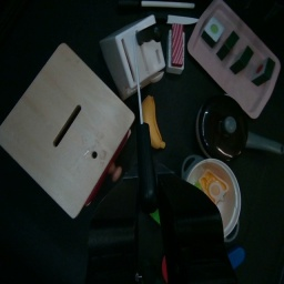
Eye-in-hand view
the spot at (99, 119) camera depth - 10 inches.
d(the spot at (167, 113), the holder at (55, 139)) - 9 inches.
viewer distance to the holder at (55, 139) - 10 inches.
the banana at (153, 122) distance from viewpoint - 14 inches.
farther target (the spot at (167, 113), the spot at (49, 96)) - The spot at (167, 113).
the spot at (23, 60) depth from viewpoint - 15 inches.
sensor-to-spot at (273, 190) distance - 16 inches.
